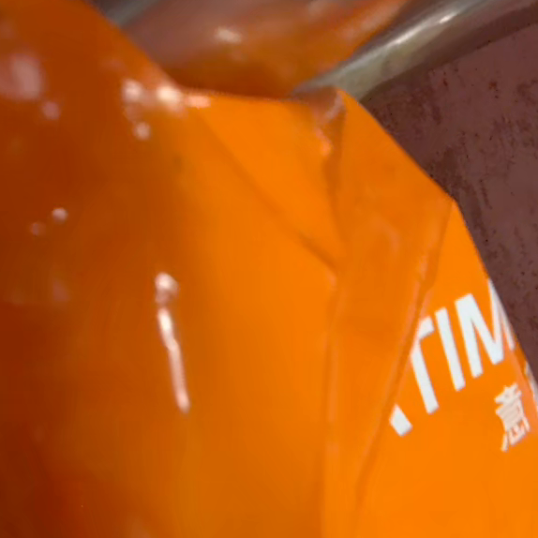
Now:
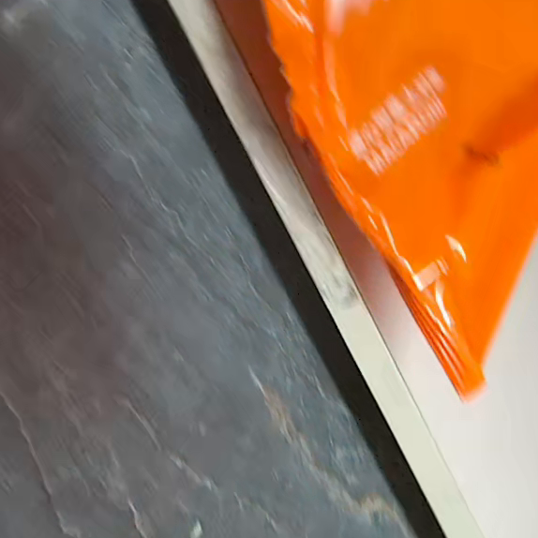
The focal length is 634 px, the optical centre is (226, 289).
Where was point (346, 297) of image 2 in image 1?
out of view
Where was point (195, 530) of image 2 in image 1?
out of view
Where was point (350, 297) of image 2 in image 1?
out of view
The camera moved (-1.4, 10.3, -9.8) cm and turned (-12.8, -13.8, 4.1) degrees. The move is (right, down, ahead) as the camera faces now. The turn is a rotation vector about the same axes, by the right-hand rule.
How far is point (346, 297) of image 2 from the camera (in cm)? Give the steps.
Same point in image 1: out of view, so can't triangulate
Depth ≈ 22.7 cm
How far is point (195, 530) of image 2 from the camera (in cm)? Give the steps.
Same point in image 1: out of view, so can't triangulate
Depth ≈ 23.3 cm
